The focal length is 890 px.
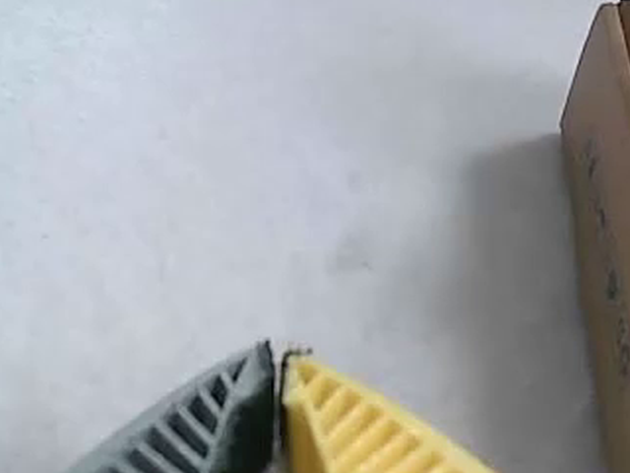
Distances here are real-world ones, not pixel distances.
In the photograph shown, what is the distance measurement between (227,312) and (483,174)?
3.86 inches

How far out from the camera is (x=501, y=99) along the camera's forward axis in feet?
1.02

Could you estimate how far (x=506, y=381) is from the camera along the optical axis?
0.770 feet

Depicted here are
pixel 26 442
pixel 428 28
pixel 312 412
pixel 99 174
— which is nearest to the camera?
pixel 312 412

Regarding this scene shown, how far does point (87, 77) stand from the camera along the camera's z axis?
0.30 metres

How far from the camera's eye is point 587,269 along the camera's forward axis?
9.91 inches

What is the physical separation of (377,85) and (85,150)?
10.2cm

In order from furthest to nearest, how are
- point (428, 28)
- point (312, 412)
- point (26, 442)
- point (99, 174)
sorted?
point (428, 28), point (99, 174), point (26, 442), point (312, 412)

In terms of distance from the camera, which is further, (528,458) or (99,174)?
(99,174)

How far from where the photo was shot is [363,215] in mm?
269

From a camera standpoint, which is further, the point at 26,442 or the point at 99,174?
the point at 99,174

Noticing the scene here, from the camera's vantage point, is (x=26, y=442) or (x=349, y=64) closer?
(x=26, y=442)

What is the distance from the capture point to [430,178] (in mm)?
282

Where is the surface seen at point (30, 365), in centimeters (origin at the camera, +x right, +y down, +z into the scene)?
(-7.1, 3.2, 22.8)

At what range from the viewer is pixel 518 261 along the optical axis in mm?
262

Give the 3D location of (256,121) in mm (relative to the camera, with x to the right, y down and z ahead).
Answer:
(-19, -38, 293)

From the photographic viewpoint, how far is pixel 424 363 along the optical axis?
23.6 centimetres

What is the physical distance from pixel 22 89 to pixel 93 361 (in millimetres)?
110

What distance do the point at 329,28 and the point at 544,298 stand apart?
0.14 meters

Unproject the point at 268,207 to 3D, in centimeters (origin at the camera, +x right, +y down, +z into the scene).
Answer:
(-1.4, -0.9, 26.9)

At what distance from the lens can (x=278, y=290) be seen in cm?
24.9

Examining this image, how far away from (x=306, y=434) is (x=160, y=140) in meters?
0.18
